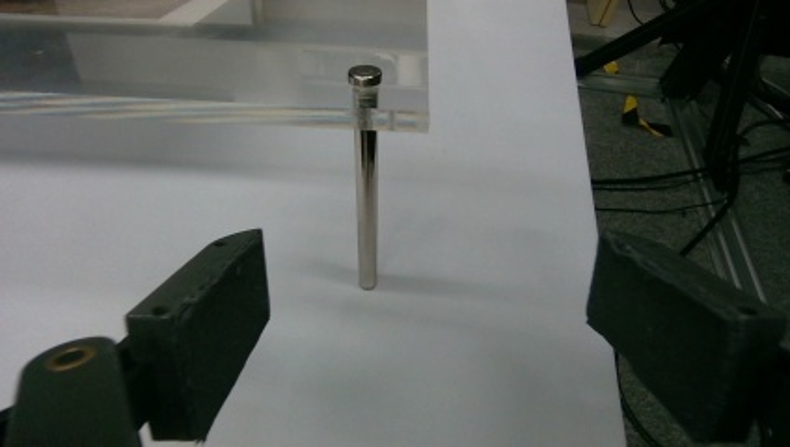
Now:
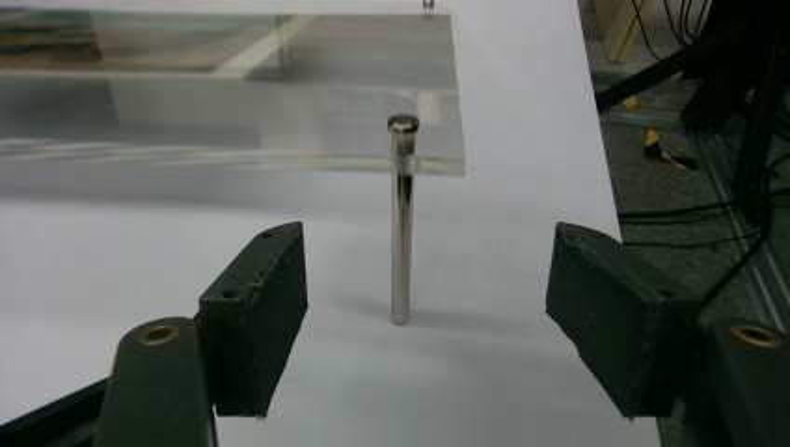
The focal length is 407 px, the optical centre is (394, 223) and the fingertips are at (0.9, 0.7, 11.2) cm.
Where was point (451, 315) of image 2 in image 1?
[421, 280]
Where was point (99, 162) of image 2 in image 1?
[31, 115]
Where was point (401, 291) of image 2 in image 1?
[368, 256]
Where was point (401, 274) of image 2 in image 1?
[367, 238]
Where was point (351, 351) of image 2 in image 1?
[317, 317]
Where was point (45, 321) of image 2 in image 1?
out of view
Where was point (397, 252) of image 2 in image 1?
[363, 215]
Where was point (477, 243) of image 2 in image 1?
[449, 205]
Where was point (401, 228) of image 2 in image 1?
[366, 190]
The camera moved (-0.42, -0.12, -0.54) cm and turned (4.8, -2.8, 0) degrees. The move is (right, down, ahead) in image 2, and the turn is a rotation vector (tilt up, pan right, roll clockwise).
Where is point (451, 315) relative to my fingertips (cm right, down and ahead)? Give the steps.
In image 1: (421, 280)
Lens distortion: small
With the camera's turn undone = (421, 280) rotated by (-4.8, 2.8, 0) degrees = (442, 316)
Shift in x = 442 - 451 = -9 px, too small to triangulate
Estimated depth ~ 14.0 cm
Right of the camera = (x - centre x) * depth / focal length = (451 - 394) * 14.0 / 407 = 2.0 cm
Down from the camera = (y - centre y) * depth / focal length = (315 - 223) * 14.0 / 407 = 3.2 cm
Offset = (right, down, depth) - fingertips = (2.0, 3.2, 14.0) - (0.9, 0.7, 11.2) = (1.1, 2.5, 2.8) cm
Is that point where the fingertips would close? no
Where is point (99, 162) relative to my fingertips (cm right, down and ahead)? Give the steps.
In image 1: (31, 115)
Lens distortion: small, but there's too little parallax to triangulate reliably
Estimated depth ~ 19.4 cm
Right of the camera = (x - centre x) * depth / focal length = (99 - 394) * 19.4 / 407 = -14.1 cm
Down from the camera = (y - centre y) * depth / focal length = (162 - 223) * 19.4 / 407 = -2.9 cm
Offset = (right, down, depth) - fingertips = (-14.1, -2.9, 19.4) - (0.9, 0.7, 11.2) = (-15.0, -3.6, 8.2) cm
Is that point where the fingertips would close? no
